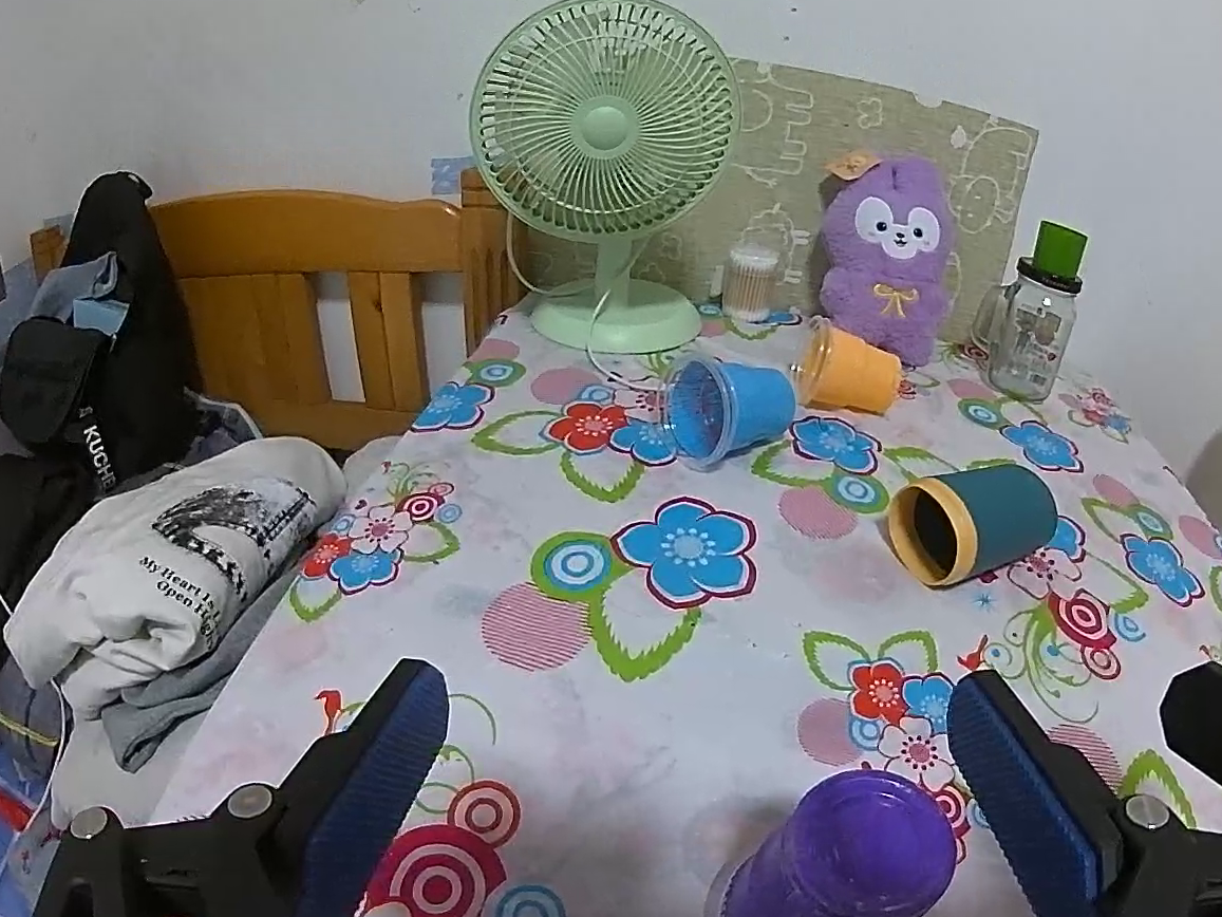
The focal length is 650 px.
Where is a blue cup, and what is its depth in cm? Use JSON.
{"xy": [727, 411], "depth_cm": 41.5}
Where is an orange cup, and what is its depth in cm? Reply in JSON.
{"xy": [848, 369], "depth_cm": 51.1}
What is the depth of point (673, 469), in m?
0.451
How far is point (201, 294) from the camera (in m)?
0.702
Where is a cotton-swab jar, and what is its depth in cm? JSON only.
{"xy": [753, 282], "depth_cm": 67.8}
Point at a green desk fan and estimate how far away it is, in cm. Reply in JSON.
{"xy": [608, 171], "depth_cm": 46.4}
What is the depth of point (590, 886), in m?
0.213
